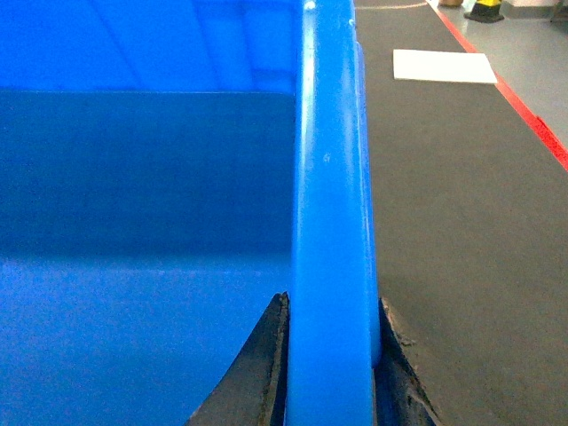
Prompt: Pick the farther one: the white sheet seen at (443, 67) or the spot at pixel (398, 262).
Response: the white sheet seen at (443, 67)

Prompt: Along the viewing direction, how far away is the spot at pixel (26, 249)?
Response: 25 centimetres

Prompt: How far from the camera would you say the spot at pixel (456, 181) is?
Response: 56 centimetres

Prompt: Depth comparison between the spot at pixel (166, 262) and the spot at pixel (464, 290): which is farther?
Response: the spot at pixel (464, 290)

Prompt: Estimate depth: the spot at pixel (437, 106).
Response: 75 centimetres

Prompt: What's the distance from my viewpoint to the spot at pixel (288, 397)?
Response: 7 centimetres

